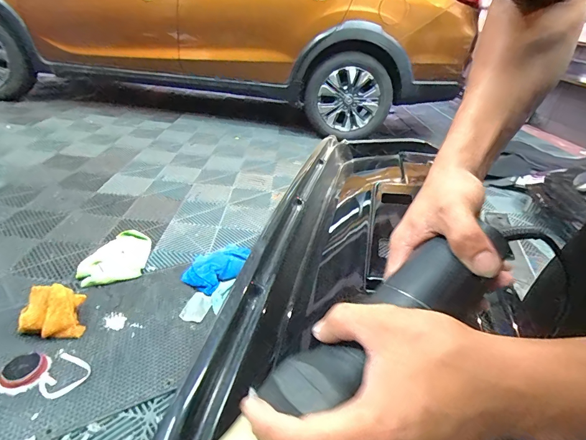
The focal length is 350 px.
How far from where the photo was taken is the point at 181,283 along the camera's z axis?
1.070 meters

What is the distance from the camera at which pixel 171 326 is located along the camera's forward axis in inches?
36.73

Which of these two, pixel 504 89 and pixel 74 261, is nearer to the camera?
pixel 504 89

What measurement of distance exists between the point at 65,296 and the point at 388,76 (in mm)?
2166

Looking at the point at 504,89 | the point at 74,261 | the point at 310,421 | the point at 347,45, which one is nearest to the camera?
the point at 310,421

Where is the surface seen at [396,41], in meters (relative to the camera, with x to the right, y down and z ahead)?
(0.650, -1.123, 2.228)

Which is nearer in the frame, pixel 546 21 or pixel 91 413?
pixel 546 21

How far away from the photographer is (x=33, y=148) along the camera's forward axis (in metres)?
1.623

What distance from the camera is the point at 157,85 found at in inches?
95.65

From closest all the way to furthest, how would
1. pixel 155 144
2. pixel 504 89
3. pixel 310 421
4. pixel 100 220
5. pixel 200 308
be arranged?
1. pixel 310 421
2. pixel 504 89
3. pixel 200 308
4. pixel 100 220
5. pixel 155 144

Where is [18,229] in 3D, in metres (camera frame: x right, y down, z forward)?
(-0.965, 0.035, 1.214)

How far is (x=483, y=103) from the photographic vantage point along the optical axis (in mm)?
339

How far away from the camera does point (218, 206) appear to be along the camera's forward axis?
150.6 centimetres

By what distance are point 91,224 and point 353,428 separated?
4.320ft

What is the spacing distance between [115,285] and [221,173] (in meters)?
0.894

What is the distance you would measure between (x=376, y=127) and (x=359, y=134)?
0.120 meters

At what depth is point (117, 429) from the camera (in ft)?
2.310

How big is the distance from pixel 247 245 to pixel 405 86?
1673 millimetres

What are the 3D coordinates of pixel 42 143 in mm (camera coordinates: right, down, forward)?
(-1208, -368, 1668)

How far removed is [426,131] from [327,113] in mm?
728

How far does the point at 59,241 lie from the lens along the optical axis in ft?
3.848

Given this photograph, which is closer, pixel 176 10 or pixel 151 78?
pixel 176 10

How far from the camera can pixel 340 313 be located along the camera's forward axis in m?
0.227
